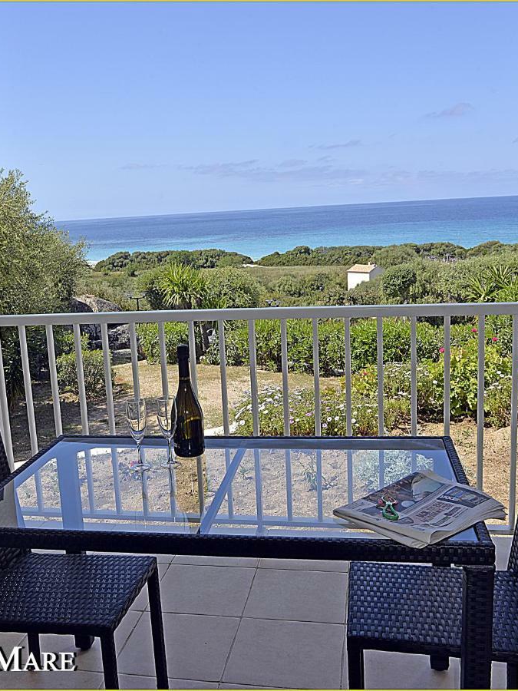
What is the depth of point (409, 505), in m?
1.541
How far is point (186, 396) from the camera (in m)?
1.989
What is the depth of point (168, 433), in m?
1.967
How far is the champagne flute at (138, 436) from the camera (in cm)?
195.7
